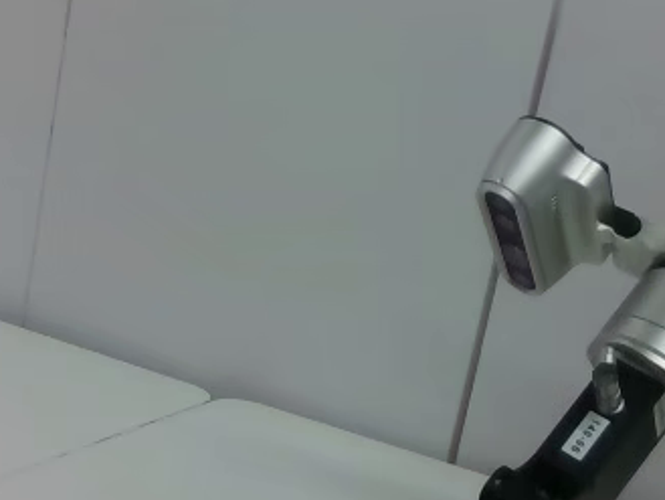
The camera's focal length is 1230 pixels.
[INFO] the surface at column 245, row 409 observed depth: 90.5 cm.
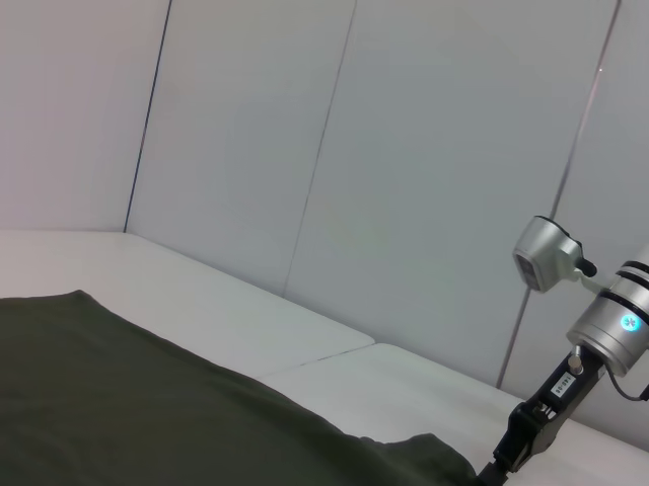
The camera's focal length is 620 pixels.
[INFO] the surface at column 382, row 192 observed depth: 94.1 cm.
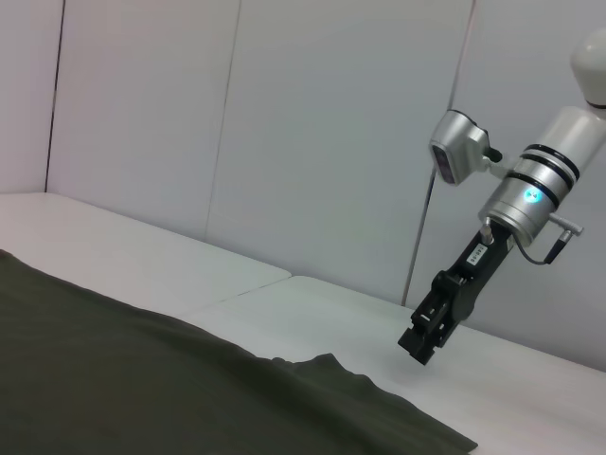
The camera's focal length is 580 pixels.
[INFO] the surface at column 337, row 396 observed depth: 51.5 cm.
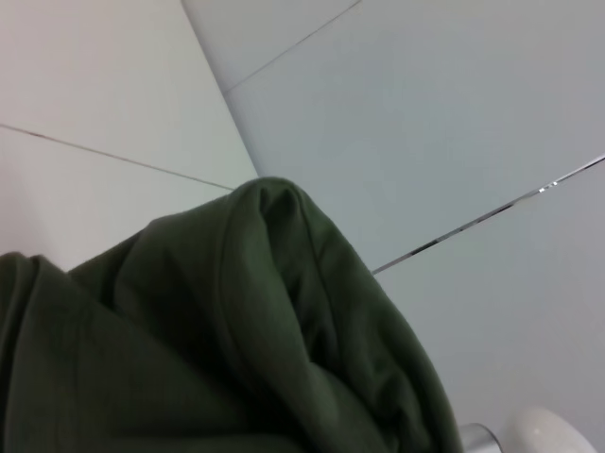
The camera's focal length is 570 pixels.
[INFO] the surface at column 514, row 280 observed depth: 77.6 cm.
